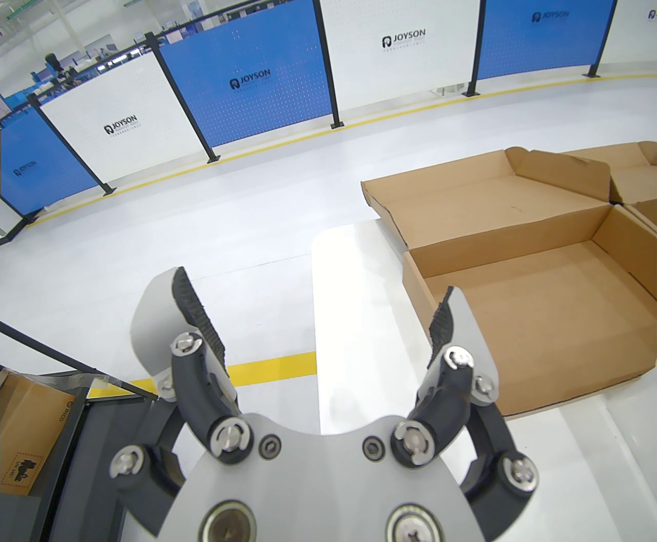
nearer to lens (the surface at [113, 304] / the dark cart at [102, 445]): dark cart at [102, 445]
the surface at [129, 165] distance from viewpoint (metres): 2.6
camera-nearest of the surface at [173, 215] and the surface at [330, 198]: surface at [330, 198]
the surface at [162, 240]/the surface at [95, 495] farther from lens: surface at [162, 240]
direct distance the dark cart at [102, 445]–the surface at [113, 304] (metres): 1.0
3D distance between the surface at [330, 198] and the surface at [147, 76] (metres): 2.1
